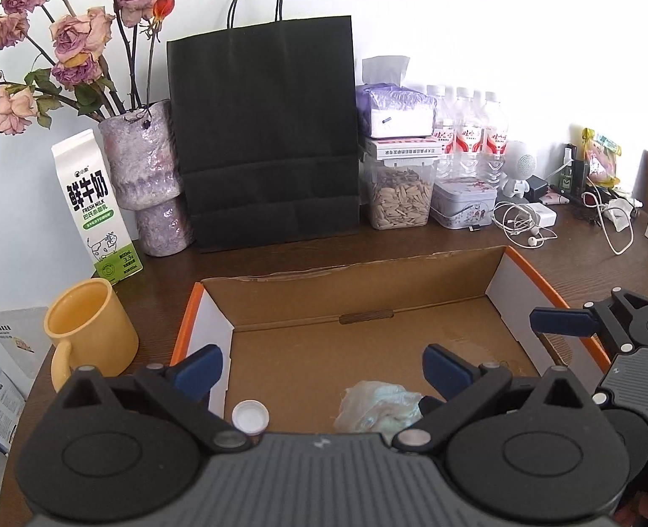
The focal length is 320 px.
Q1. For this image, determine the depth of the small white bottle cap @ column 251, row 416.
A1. 228 mm

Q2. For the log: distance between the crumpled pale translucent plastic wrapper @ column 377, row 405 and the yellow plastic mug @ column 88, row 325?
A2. 262 mm

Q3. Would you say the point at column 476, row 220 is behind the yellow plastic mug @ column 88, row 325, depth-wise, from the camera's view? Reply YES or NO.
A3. YES

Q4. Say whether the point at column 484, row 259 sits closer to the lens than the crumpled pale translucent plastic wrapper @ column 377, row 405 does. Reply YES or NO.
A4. NO

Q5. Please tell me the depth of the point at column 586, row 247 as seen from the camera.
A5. 418 mm

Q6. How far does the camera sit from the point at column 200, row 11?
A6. 350 mm

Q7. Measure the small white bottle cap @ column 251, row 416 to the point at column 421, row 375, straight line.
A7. 154 mm

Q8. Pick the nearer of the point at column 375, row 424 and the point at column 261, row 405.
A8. The point at column 375, row 424

